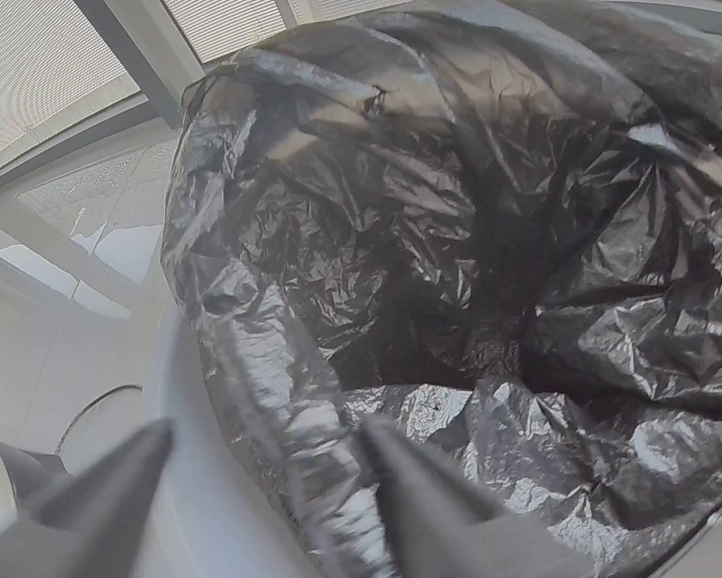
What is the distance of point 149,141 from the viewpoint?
25.92 inches

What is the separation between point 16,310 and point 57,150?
633mm

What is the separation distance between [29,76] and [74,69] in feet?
0.604

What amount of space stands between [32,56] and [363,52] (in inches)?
43.18

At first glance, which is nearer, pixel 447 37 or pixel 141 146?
pixel 447 37

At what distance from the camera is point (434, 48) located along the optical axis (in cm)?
10.5

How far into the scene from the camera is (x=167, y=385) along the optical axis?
0.114 meters

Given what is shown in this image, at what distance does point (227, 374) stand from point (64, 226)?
84.6cm

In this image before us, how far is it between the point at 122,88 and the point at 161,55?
0.938 feet

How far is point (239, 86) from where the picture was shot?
0.107 meters

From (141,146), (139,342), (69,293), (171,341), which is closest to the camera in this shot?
(171,341)

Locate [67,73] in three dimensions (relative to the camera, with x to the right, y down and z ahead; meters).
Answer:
(-0.777, -0.597, 0.570)

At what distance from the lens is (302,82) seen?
0.106 m

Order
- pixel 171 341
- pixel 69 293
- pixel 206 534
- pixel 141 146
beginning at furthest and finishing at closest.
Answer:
1. pixel 141 146
2. pixel 69 293
3. pixel 171 341
4. pixel 206 534

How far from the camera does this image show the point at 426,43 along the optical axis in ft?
0.341

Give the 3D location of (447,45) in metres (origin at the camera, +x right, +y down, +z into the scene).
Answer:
(0.036, -0.084, 0.104)

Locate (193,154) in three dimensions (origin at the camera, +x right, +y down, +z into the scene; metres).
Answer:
(-0.058, -0.048, 0.104)

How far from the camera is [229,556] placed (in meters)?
0.095

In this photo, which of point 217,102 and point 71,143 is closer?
point 217,102

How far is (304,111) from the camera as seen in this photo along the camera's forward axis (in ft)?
0.366

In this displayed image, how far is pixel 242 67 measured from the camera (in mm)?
106

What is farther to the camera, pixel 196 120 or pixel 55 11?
pixel 55 11

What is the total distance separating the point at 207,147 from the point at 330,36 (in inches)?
2.46
